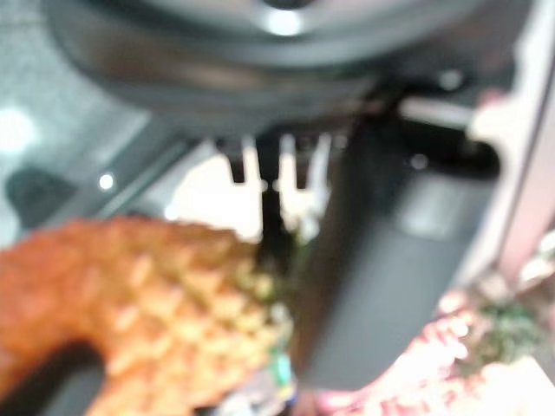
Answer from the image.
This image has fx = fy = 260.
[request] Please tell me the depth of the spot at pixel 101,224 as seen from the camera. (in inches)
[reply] 4.8in
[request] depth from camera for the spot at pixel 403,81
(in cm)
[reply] 4.5cm
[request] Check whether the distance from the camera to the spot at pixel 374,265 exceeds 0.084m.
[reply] no
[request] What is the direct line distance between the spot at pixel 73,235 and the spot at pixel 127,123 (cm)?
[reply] 16.3cm
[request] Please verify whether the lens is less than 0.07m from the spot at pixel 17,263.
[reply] no
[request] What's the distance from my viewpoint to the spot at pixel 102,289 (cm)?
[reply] 10.7cm
